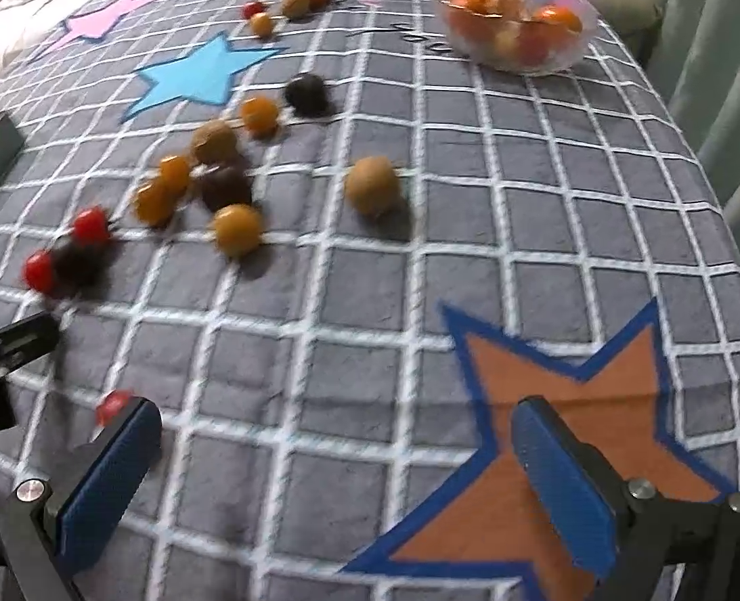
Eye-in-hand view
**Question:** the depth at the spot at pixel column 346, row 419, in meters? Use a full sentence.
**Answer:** From where the picture was taken, the spot at pixel column 346, row 419 is about 0.139 m away.

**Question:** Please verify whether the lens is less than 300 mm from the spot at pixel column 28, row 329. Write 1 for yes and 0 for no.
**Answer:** 1

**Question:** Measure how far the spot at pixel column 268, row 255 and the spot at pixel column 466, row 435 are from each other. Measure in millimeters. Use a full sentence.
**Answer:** The distance from the spot at pixel column 268, row 255 to the spot at pixel column 466, row 435 is 107 mm.

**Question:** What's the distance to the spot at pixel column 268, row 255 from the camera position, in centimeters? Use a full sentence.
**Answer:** The spot at pixel column 268, row 255 sits 17.2 cm from the camera.

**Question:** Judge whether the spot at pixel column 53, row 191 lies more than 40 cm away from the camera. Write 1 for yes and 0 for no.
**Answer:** 0

